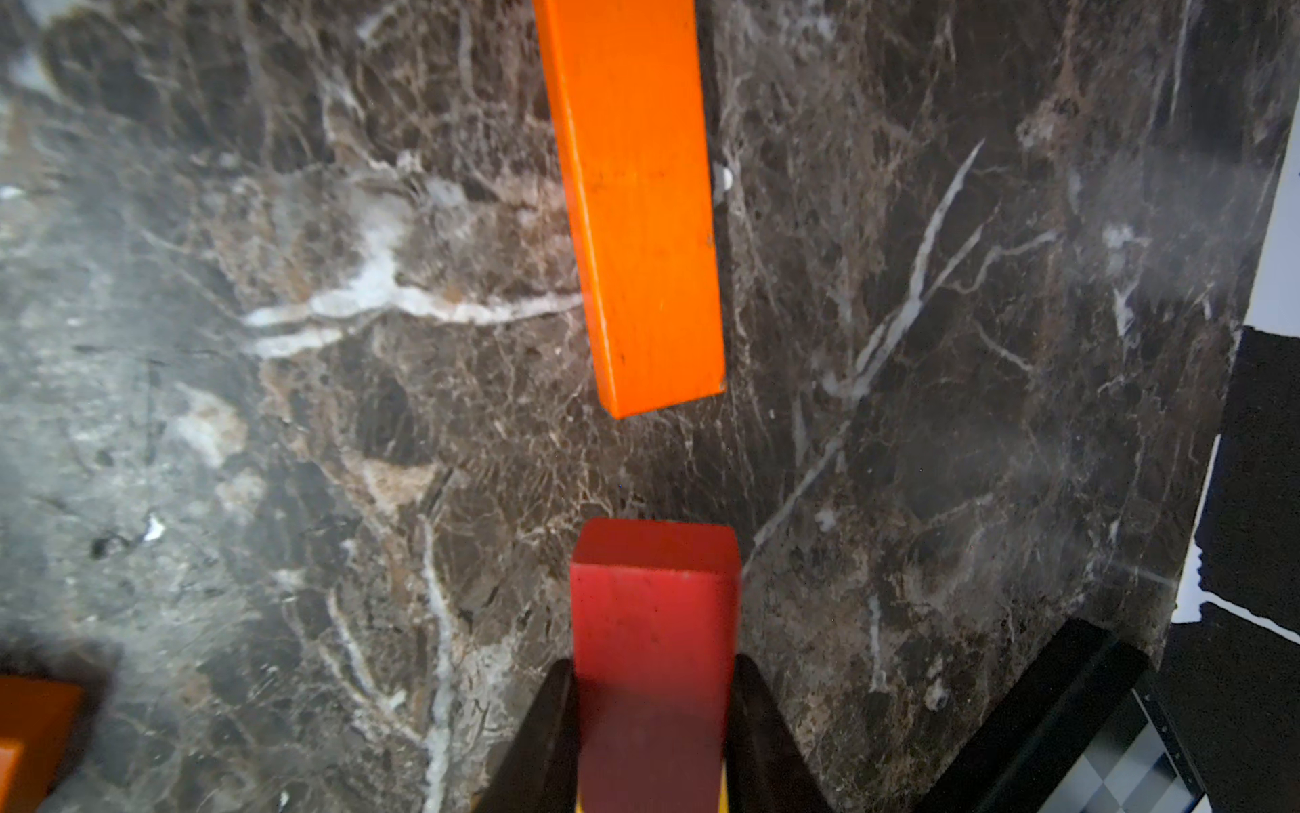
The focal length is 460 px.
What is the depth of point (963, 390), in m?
0.156
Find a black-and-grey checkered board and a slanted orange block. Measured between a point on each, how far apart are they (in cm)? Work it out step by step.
Black-and-grey checkered board: pixel (1121, 777), depth ≈ 20.2 cm
Slanted orange block: pixel (620, 52), depth ≈ 8.6 cm
Offset across the image ≈ 30.4 cm
Depth offset = 20.2 - 8.6 = 11.6 cm
Total distance = √(offset across the image² + depth offset²) = √(30.4² + 11.6²) = 32.5 cm
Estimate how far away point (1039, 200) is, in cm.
14.7
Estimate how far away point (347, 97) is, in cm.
8.6
